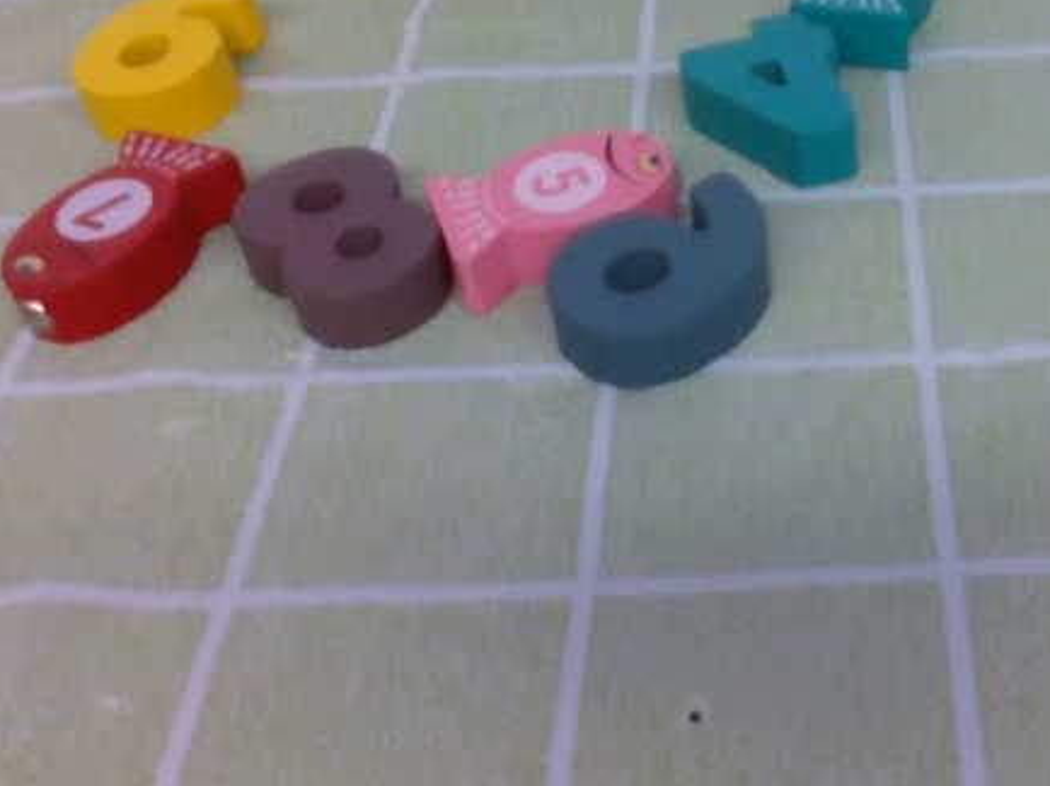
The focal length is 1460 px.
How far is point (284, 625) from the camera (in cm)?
19.1
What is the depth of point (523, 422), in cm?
21.5
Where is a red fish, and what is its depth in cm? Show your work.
Position in the image: (107, 250)
Edges: (25, 317), (223, 151)
Span in the image = sqrt((223 - 25)^2 + (317 - 151)^2) = 258 px
True span: about 4.1 cm
Depth = focal length * true span / span in the image = 1460 * 4.1 / 258 = 23.2 cm
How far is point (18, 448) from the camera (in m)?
0.22
